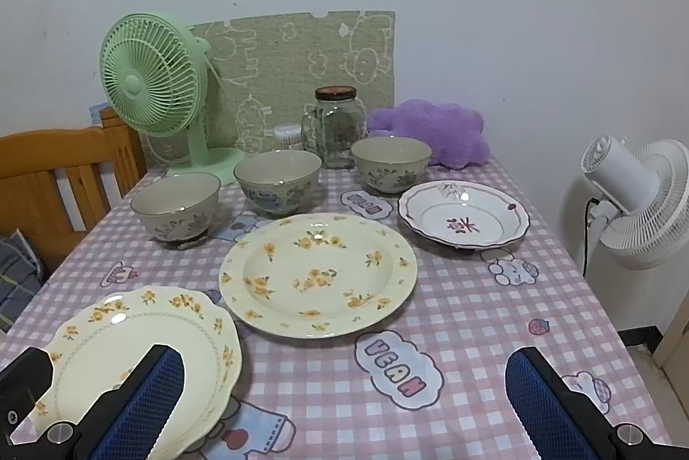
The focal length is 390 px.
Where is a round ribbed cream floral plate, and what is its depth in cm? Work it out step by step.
Pixel: (309, 274)
Endpoints: (220, 276), (416, 276)
Size in the image = 416 - 220 = 196 px
True size ≈ 20.0 cm
Depth = focal length × true size / size in the image = 390 × 20.0 / 196 = 39.8 cm
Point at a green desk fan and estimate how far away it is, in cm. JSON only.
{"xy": [154, 68], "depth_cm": 48.4}
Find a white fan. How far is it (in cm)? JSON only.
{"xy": [651, 208], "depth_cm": 56.9}
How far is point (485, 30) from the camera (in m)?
0.639
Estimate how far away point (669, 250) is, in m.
0.525
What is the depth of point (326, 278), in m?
0.425
